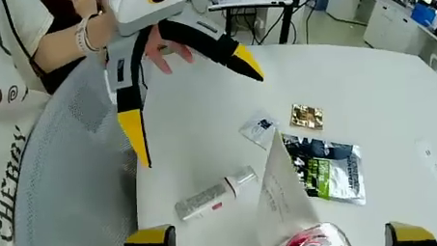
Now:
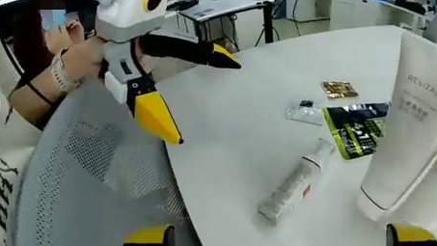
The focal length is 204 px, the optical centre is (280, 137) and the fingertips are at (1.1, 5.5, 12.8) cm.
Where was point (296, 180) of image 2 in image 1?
[209, 196]
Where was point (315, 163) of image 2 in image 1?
[232, 186]
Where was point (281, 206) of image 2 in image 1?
[190, 212]
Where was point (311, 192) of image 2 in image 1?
[221, 208]
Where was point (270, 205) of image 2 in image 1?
[183, 207]
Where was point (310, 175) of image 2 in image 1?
[222, 195]
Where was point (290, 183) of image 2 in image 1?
[204, 196]
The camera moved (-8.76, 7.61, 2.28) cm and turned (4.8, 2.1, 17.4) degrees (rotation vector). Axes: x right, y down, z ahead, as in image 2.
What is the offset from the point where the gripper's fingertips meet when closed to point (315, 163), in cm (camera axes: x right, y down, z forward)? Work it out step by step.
In image 1: (232, 186)
Lens distortion: small
With the camera's turn undone = (232, 186) rotated by (-4.8, -2.1, -17.4) degrees = (243, 219)
Disparity in x = 243 - 315 = -72 px
Pixels from centre = 243 - 280 = -37 px
Depth = (focal length × move right - pixels from centre × move ahead) / disparity = (204 × (-8.76) - (-37) × 2.28) / (-72) = (-1787.04 - (-84.36)) / (-72) = -1702.68 / (-72) = 23.6 cm
Right of the camera = (x - centre x) × depth / focal length = (315 - 280) × 23.6 / 204 = 4.0 cm
Down from the camera = (y - centre y) × depth / focal length = (163 - 137) × 23.6 / 204 = 3.0 cm
From the fingertips = (right, down, depth) - fingertips = (4.0, 3.0, 23.6) - (1.1, 5.5, 12.8) = (2.9, -2.5, 10.8) cm
Between the fingers? no
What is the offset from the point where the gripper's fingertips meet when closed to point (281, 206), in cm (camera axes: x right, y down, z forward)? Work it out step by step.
In image 1: (190, 212)
Lens distortion: too large to triangulate
Depth ≈ 19.2 cm
Right of the camera ≈ 0.1 cm
Down from the camera ≈ 6.8 cm
From the fingertips = (right, down, depth) - fingertips = (0.1, 6.8, 19.2) - (1.1, 5.5, 12.8) = (-1.0, 1.3, 6.4) cm
Between the fingers? no
